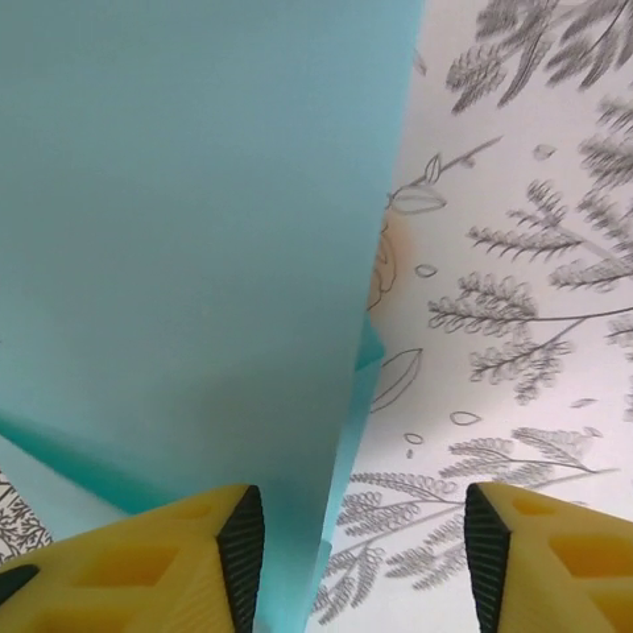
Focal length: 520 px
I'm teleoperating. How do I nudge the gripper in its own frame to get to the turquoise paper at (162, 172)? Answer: 0.044 m left, then 0.051 m up, then 0.046 m forward
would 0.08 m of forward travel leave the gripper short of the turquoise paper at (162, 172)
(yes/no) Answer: no
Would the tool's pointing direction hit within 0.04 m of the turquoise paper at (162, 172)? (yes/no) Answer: no
